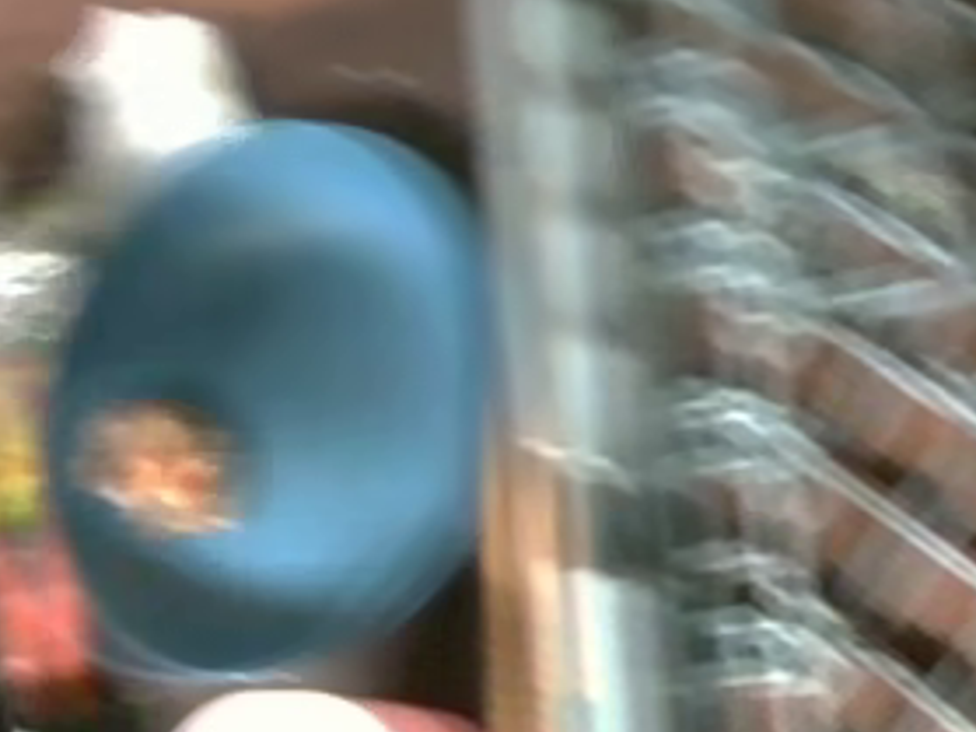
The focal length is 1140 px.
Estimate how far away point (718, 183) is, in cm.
39.6
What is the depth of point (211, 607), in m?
0.423
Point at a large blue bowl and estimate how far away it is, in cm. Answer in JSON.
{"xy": [285, 316], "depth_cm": 45.7}
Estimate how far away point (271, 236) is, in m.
0.457
